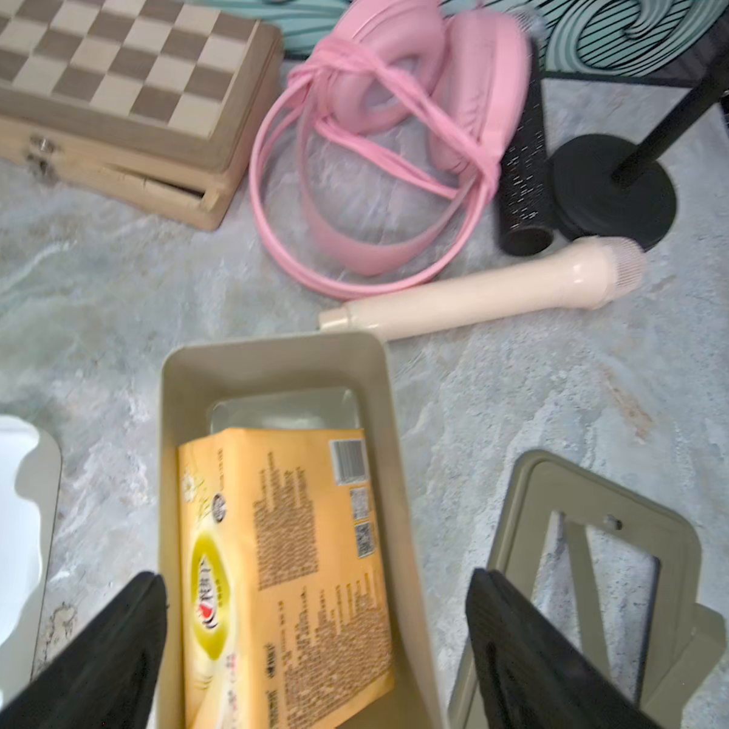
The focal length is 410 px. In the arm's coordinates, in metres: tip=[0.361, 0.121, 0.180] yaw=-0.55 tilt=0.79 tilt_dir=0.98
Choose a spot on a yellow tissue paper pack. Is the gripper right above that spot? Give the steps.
Yellow tissue paper pack: pixel (286, 555)
Spot straight below the gripper: (303, 551)
Offset right in the picture ≈ -0.008 m
Offset up in the picture ≈ -0.001 m
Picture right, in the arm's axes = (cos(yaw), sin(yaw)) = (cos(-0.55), sin(-0.55)) = (0.853, -0.523)
Picture up, in the arm's axes = (-sin(yaw), cos(yaw)) = (0.523, 0.853)
Move = offset right × picture right + offset up × picture up = -0.008 × (0.853, -0.523) + (-0.001) × (0.523, 0.853) = (-0.007, 0.003) m
Target = tip + move = (0.361, 0.121) + (-0.007, 0.003) = (0.354, 0.124) m
Length of the move = √((-0.007)² + 0.003²) = 0.008 m
Lined up (within 0.02 m)? 0.008 < 0.02, so yes
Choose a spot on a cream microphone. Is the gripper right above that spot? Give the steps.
Cream microphone: pixel (486, 293)
Spot straight below the gripper: (303, 551)
Offset right in the picture ≈ 0.130 m
Offset up in the picture ≈ 0.156 m
Picture right, in the arm's axes = (cos(yaw), sin(yaw)) = (cos(-0.55), sin(-0.55)) = (0.853, -0.523)
Picture up, in the arm's axes = (-sin(yaw), cos(yaw)) = (0.523, 0.853)
Move = offset right × picture right + offset up × picture up = 0.130 × (0.853, -0.523) + 0.156 × (0.523, 0.853) = (0.192, 0.065) m
Target = tip + move = (0.361, 0.121) + (0.192, 0.065) = (0.553, 0.186) m
Length of the move = √(0.192² + 0.065²) = 0.203 m
Lined up (within 0.02 m)? 0.203 ≥ 0.02, so no
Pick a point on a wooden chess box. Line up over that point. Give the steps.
Wooden chess box: pixel (96, 83)
Spot straight below the gripper: (303, 551)
Offset right in the picture ≈ -0.153 m
Offset up in the picture ≈ 0.284 m
Picture right, in the arm's axes = (cos(yaw), sin(yaw)) = (cos(-0.55), sin(-0.55)) = (0.853, -0.523)
Picture up, in the arm's axes = (-sin(yaw), cos(yaw)) = (0.523, 0.853)
Move = offset right × picture right + offset up × picture up = -0.153 × (0.853, -0.523) + 0.284 × (0.523, 0.853) = (0.018, 0.322) m
Target = tip + move = (0.361, 0.121) + (0.018, 0.322) = (0.379, 0.443) m
Length of the move = √(0.018² + 0.322²) = 0.323 m
Lined up before the move (within 0.02 m)? 0.323 ≥ 0.02, so no
